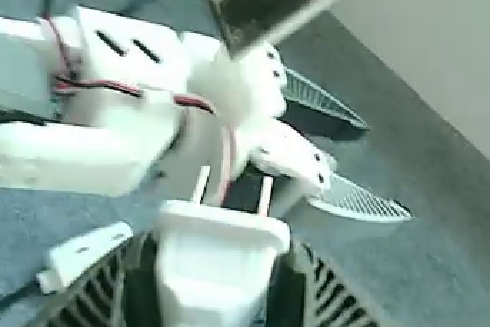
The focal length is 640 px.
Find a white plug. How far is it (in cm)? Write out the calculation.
Position in the image: (80, 252)
Edges: (39, 284), (116, 222)
Span in the image = √((116 - 39)² + (284 - 222)²) = 99 px
True span ≈ 5.3 cm
Distance from the camera = focal length × true span / span in the image = 640 × 5.3 / 99 = 34.3 cm
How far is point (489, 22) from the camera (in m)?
0.528
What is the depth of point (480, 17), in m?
0.531
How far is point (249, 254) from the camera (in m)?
0.120
